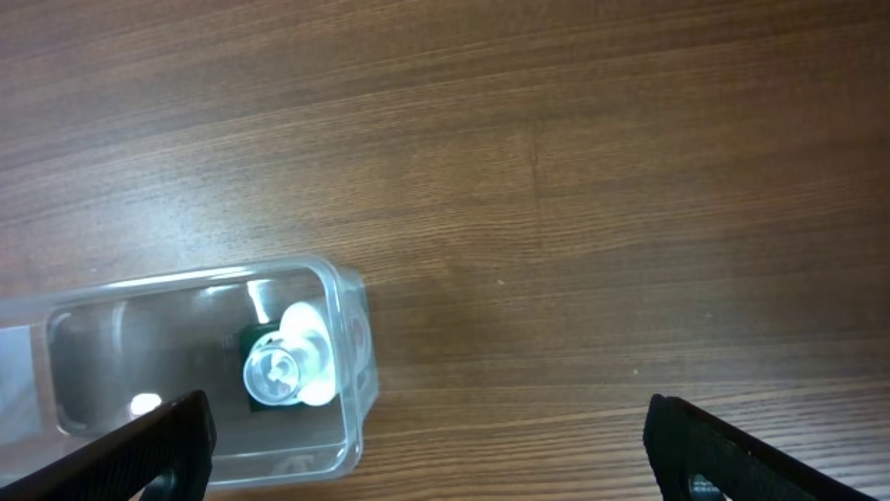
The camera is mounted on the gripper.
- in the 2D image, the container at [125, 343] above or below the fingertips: Above
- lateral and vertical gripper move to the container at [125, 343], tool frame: Left by 27.1 centimeters, then down by 16.0 centimeters
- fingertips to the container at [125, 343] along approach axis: 24.0 centimeters
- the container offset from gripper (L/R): Left by 27.1 centimeters
